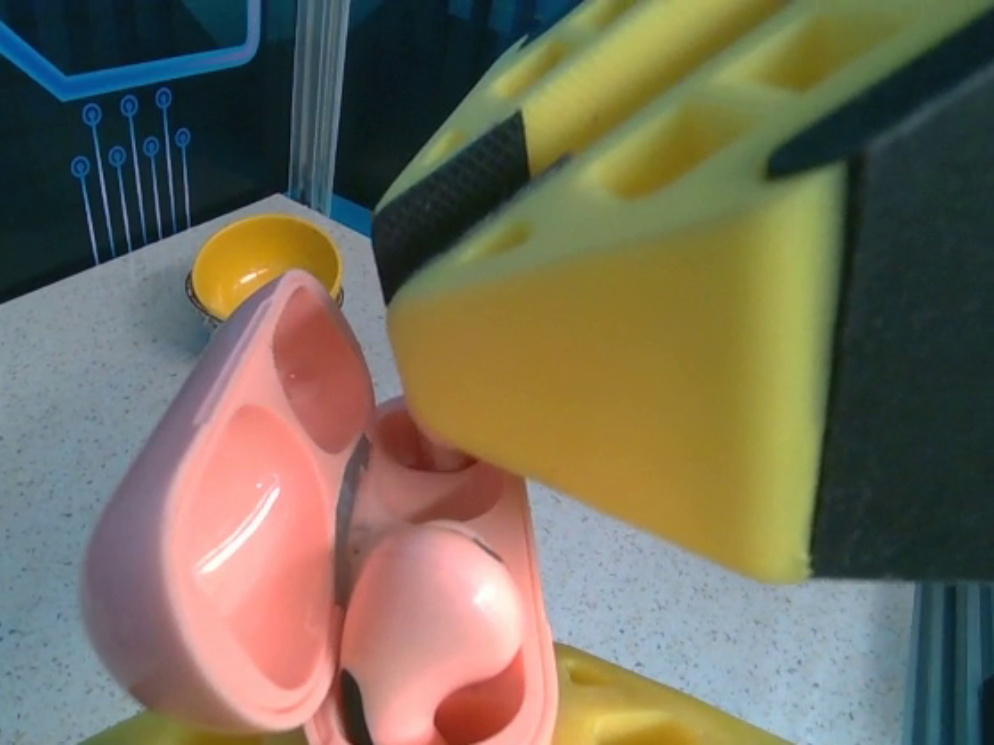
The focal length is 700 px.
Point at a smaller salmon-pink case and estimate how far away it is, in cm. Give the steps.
Pixel: (239, 524)
Edge pixels: (152, 435), (553, 731)
Apparent span = √((553 - 152)² + (731 - 435)²) = 498 px
True span ≈ 4.1 cm
Distance from the camera = focal length × true span / apparent span = 700 × 4.1 / 498 = 5.8 cm
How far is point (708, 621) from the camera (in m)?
0.450
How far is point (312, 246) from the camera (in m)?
0.544
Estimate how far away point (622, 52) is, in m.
0.074
